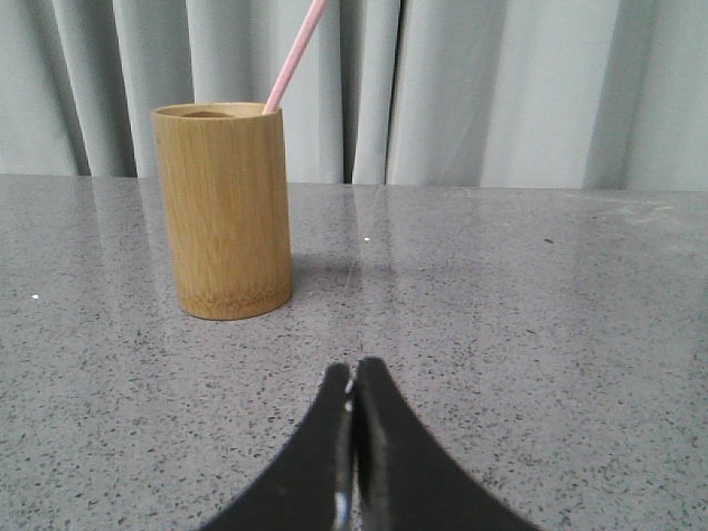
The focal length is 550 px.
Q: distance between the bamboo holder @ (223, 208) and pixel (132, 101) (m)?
0.45 m

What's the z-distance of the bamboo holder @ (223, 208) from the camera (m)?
0.32 m

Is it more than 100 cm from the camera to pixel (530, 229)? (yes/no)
no

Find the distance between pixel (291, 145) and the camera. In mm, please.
693 mm

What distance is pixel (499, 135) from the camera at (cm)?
68 cm

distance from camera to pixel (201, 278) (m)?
0.34 m

